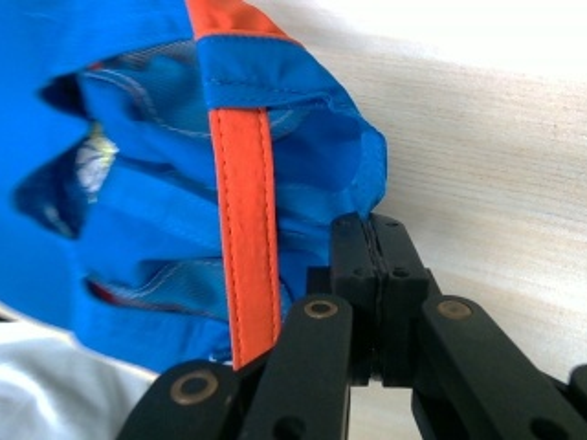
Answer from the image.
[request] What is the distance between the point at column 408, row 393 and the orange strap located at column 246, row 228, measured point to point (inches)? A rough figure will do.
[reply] roughly 5 inches
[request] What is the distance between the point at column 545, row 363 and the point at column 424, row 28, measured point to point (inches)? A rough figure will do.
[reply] roughly 6 inches
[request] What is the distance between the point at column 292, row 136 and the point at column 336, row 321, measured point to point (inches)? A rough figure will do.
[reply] roughly 4 inches
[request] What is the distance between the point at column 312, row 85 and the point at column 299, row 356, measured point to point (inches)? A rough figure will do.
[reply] roughly 3 inches
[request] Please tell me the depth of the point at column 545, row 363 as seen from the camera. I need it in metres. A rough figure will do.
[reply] roughly 0.15 metres
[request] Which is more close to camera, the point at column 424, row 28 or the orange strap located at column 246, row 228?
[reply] the orange strap located at column 246, row 228
